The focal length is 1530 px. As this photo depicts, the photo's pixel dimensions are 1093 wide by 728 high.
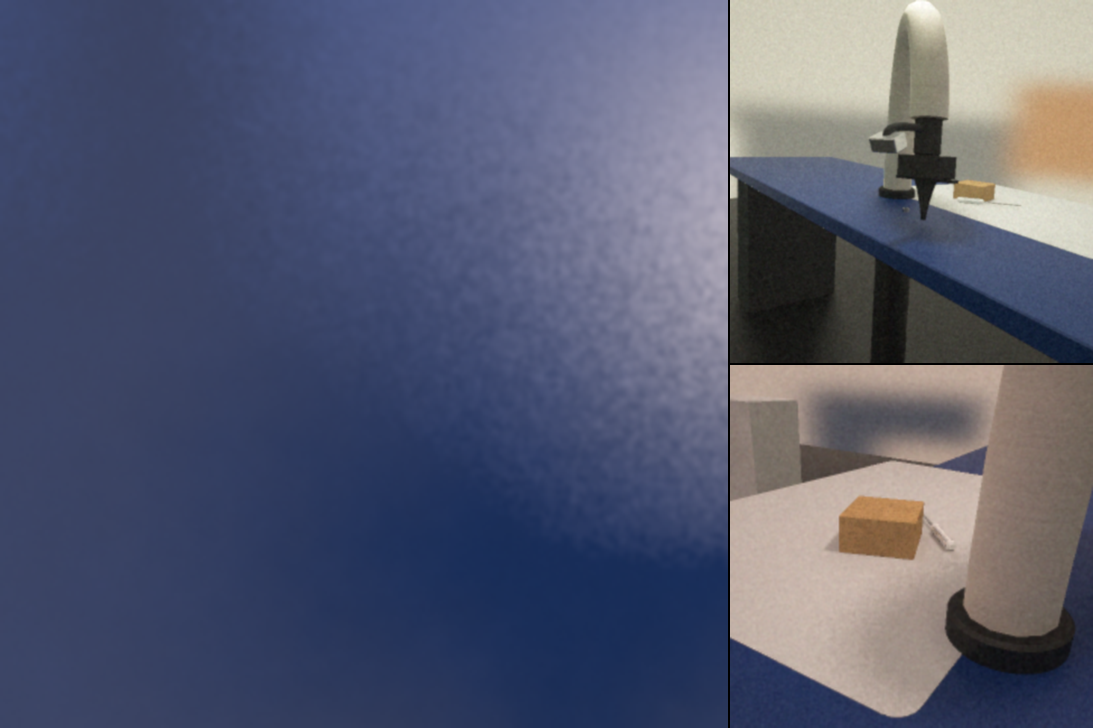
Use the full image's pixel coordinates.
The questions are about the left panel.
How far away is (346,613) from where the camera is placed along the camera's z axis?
5.69 inches

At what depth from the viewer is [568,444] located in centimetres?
13.7

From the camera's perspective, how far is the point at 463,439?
138 millimetres

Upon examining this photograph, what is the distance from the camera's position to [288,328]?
0.14m

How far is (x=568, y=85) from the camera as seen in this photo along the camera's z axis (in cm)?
12.8

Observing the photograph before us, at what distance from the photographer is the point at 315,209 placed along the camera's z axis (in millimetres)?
134

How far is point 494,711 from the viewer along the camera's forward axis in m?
0.15

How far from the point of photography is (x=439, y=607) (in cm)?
14.3

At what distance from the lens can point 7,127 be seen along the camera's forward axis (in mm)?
135
